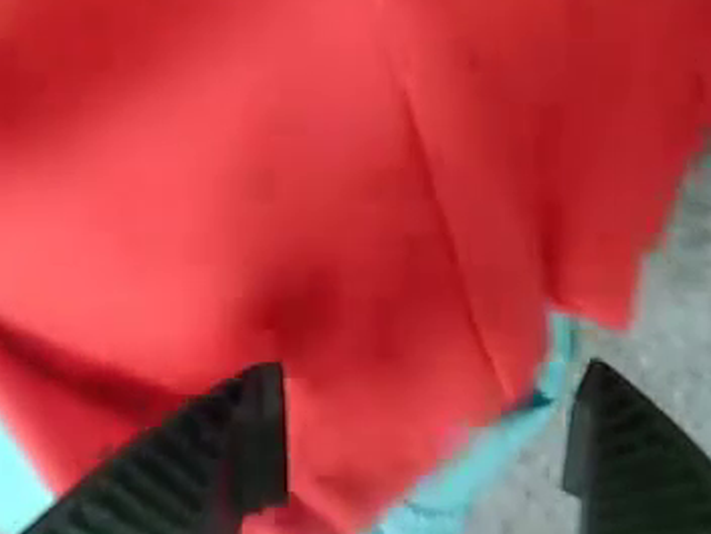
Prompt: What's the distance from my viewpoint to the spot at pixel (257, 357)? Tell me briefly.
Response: Depth: 125mm.

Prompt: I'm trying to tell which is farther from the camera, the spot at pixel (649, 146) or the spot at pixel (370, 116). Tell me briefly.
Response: The spot at pixel (649, 146) is further.

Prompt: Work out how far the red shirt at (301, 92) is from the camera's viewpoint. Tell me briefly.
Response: The red shirt at (301, 92) sits about 117mm away.

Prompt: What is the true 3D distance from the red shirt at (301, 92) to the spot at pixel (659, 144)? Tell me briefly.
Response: Around 65mm.

